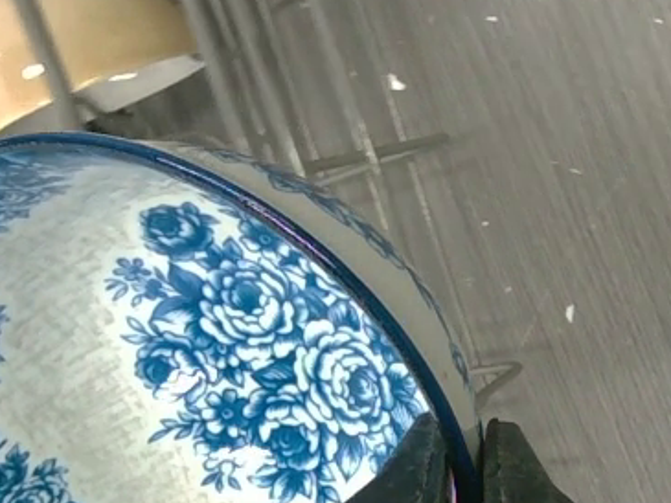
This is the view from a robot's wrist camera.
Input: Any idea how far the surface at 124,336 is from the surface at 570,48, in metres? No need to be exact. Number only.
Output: 0.24
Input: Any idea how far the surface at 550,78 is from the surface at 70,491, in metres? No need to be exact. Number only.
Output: 0.26
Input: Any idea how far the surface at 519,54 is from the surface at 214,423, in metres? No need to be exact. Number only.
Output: 0.24
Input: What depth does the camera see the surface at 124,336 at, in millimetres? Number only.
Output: 187
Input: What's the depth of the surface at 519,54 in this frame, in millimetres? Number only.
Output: 357
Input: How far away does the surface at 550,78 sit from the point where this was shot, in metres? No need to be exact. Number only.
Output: 0.35
